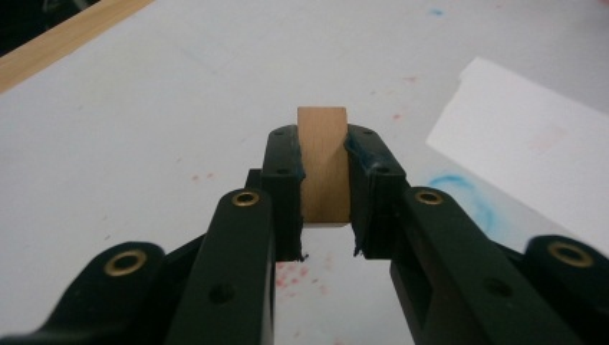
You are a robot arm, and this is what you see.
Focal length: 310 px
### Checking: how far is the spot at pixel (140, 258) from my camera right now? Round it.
0.06 metres

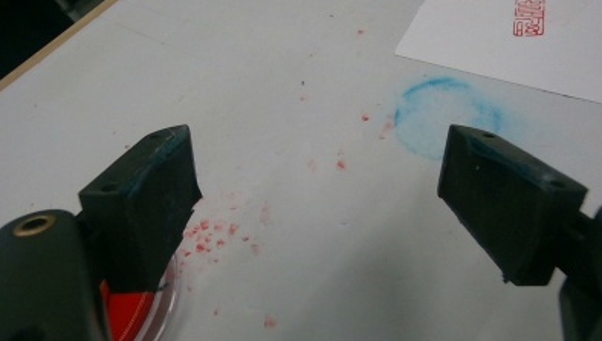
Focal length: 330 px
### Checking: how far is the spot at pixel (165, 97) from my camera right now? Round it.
0.23 metres

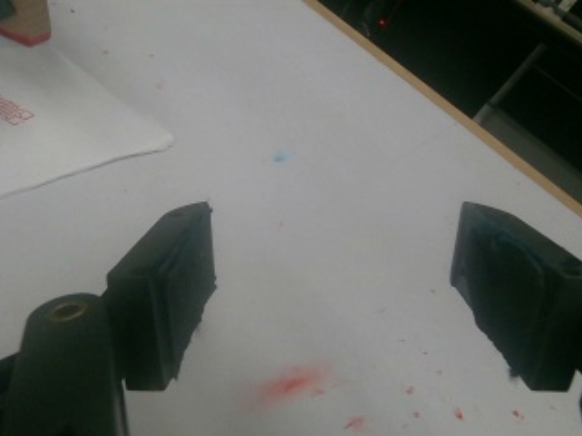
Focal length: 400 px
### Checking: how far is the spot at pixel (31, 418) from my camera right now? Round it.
0.05 metres

